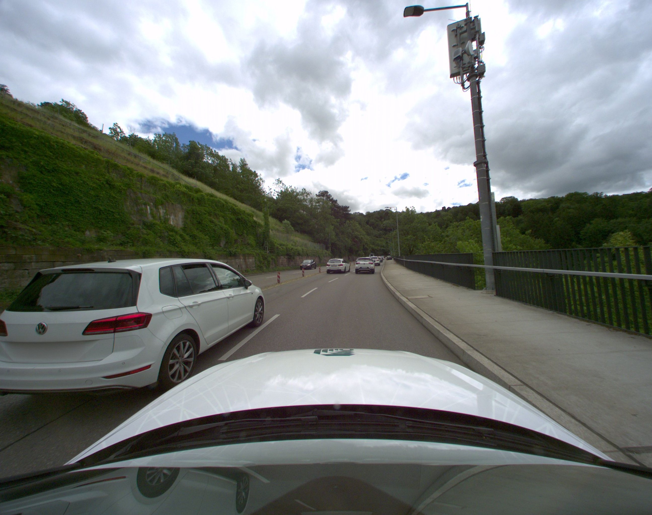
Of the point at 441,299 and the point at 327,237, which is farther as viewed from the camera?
the point at 327,237

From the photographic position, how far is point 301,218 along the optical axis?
219ft

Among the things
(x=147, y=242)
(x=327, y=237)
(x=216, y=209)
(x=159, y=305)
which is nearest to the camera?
(x=159, y=305)

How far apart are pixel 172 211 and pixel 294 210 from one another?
47.9 m

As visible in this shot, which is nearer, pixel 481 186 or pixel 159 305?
pixel 159 305

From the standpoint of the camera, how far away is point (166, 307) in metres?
2.78

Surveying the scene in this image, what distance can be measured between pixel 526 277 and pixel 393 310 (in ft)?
10.8

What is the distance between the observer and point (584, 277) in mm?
4459

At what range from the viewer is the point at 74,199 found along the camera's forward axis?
38.7ft

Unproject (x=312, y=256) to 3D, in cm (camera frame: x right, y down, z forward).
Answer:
(-338, 17, 4595)

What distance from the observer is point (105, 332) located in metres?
2.07

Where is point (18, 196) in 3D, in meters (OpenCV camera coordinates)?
(-12.64, -2.40, 9.88)

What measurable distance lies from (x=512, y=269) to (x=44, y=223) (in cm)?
1819

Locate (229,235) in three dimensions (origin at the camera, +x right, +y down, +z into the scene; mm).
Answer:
(-9334, -1876, 22458)

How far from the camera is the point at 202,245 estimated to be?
19.2m

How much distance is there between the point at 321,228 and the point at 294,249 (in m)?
27.8

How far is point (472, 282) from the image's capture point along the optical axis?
868cm

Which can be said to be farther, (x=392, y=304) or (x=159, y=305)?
(x=392, y=304)

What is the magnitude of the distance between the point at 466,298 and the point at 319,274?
16.9m

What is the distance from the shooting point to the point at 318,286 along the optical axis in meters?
13.0

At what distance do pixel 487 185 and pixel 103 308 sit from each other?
31.8ft

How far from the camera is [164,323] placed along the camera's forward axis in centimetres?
269

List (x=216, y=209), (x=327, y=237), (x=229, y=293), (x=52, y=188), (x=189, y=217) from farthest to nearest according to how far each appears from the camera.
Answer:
(x=327, y=237), (x=216, y=209), (x=189, y=217), (x=52, y=188), (x=229, y=293)
